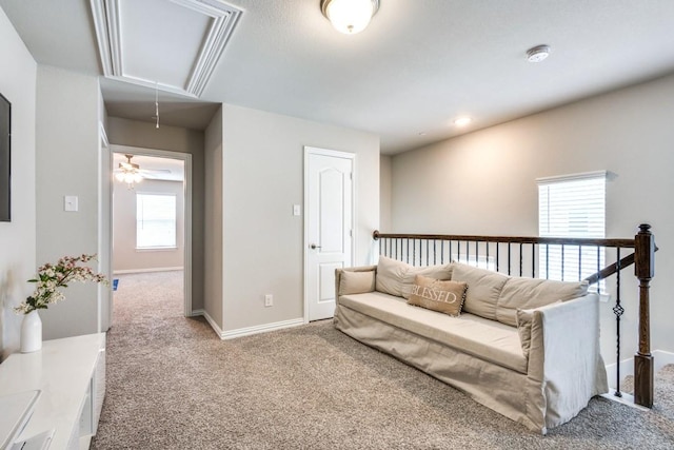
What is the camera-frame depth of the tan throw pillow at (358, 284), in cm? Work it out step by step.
Edges: (339, 282), (375, 282)
Real span across the view ≈ 38.8 cm
Span in the image = 375 - 339 = 36 px
Focal length ≈ 320 px
Depth = focal length * real span / span in the image = 320 * 38.8 / 36 = 344.9 cm
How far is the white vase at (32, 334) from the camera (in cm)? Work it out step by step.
Edges: (31, 311), (31, 352)
Real span across the view ≈ 22.8 cm
Span in the image = 352 - 311 = 41 px
Depth = focal length * real span / span in the image = 320 * 22.8 / 41 = 178.0 cm
